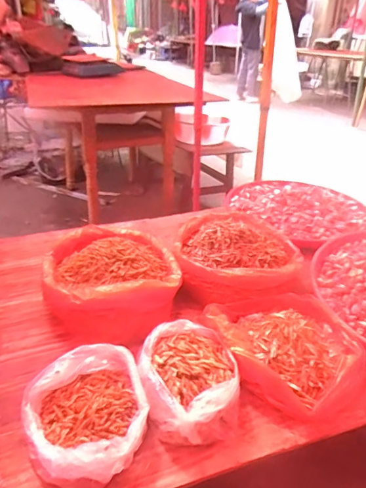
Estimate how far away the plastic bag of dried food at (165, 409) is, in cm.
71.4
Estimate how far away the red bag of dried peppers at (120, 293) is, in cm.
93.3
